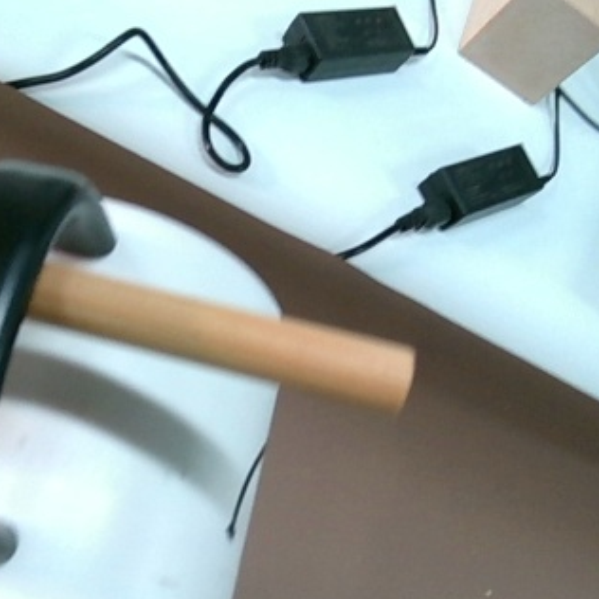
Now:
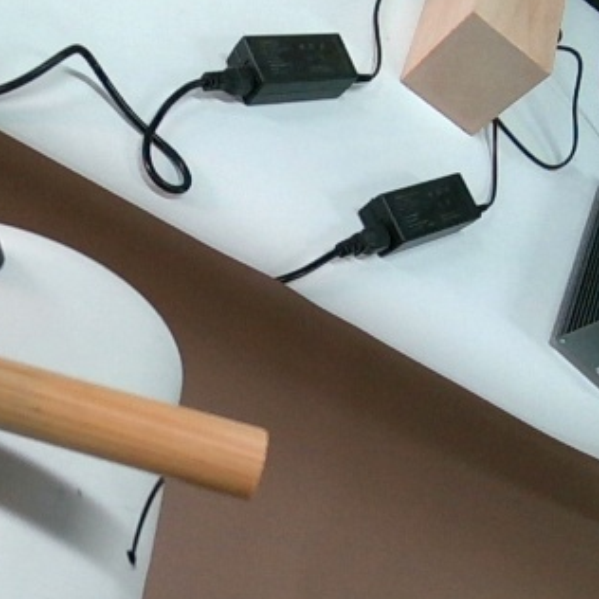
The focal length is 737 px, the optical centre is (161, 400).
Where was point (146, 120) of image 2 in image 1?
[205, 100]
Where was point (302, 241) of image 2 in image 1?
[361, 217]
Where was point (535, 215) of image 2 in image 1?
out of view
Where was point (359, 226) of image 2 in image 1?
[419, 200]
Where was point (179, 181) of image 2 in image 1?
[238, 160]
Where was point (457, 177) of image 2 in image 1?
[519, 148]
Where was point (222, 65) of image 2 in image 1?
[278, 43]
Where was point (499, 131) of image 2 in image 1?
[561, 100]
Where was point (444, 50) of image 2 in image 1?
[504, 18]
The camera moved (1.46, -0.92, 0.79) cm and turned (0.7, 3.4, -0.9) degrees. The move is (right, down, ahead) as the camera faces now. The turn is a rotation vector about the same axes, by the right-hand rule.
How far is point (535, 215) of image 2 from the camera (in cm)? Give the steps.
Match in image 1: out of view, so can't triangulate
Estimated depth ≈ 73.2 cm
